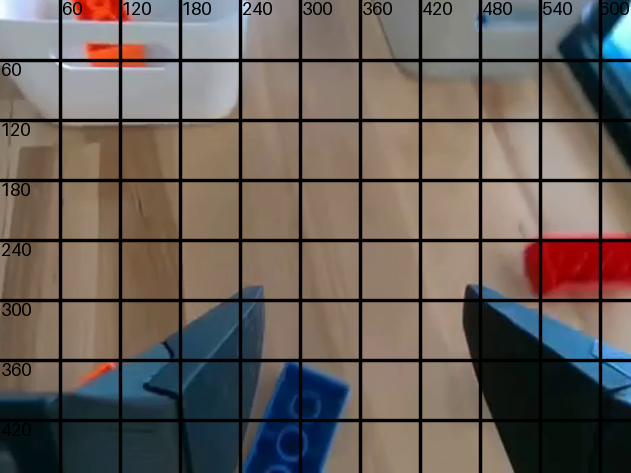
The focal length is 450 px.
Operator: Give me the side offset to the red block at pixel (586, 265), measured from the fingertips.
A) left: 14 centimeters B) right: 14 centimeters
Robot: B) right: 14 centimeters
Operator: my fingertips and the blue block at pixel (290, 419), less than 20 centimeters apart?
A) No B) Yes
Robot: B) Yes
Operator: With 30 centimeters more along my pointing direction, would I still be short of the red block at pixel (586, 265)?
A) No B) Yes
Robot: A) No
